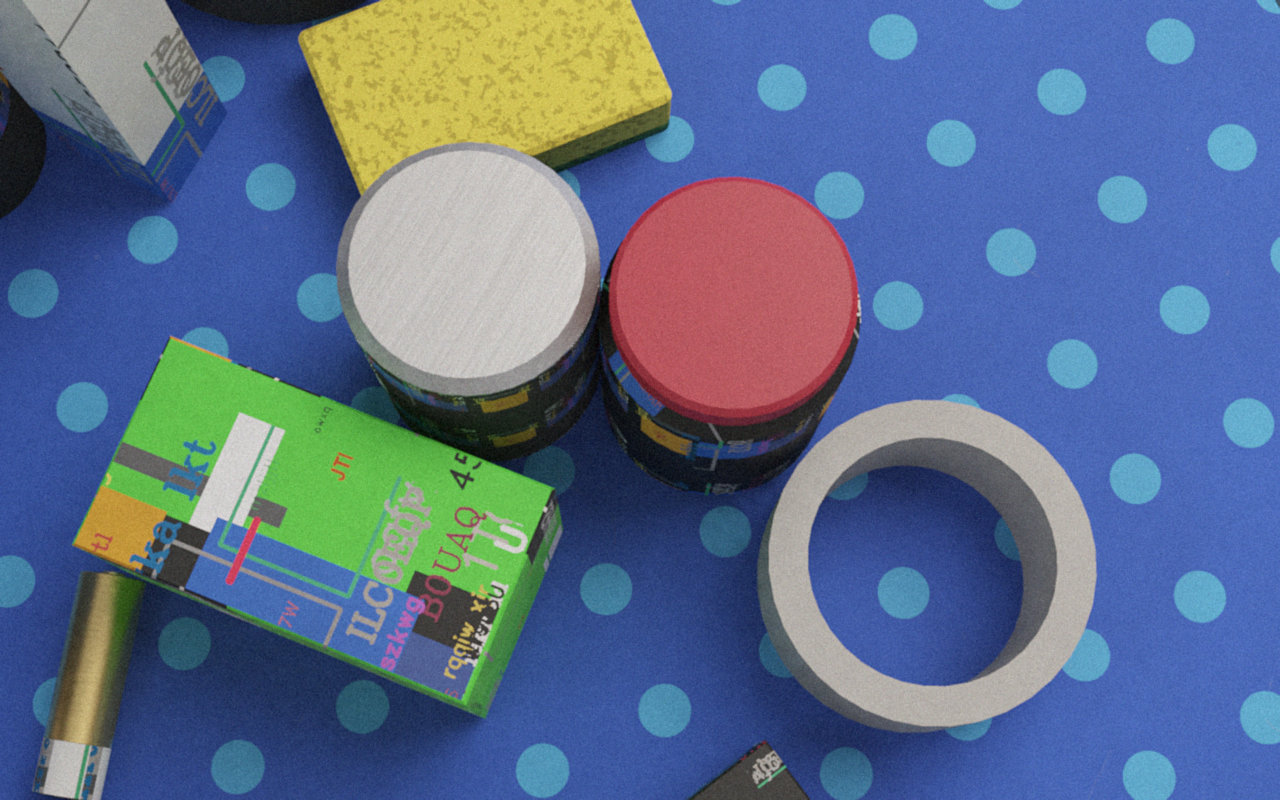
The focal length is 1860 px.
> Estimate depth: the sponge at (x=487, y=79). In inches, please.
24.2 inches, roughly.
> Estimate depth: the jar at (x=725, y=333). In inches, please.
19.9 inches, roughly.
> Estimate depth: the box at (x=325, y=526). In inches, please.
20.8 inches, roughly.
